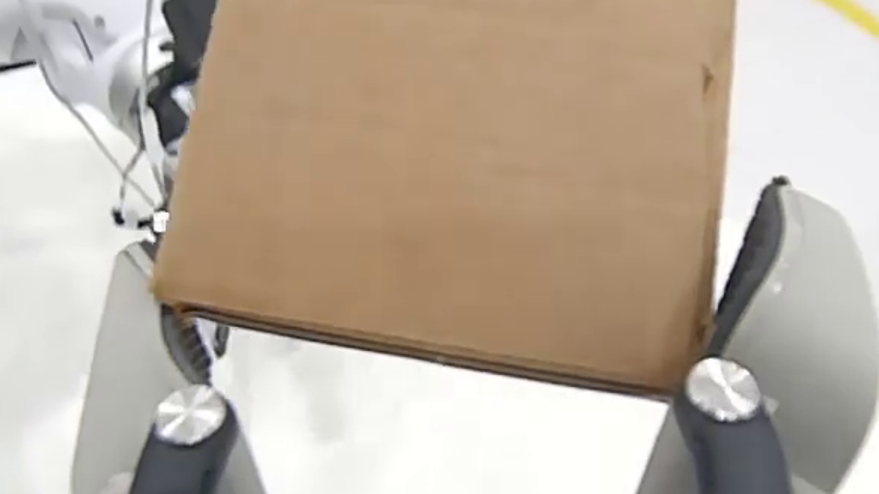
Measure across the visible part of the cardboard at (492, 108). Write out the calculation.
Physical span ≈ 8.1 cm
Edge pixels: (202, 76), (726, 134)
Apparent span = √((726 − 202)² + (134 − 76)²) = 527 px
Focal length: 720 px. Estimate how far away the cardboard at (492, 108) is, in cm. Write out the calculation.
Depth = focal length × physical span ÷ apparent span = 720 × 8.1 ÷ 527 = 11.1 cm
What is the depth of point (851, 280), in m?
0.092
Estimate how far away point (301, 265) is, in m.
0.105
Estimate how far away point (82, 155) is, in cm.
53.7
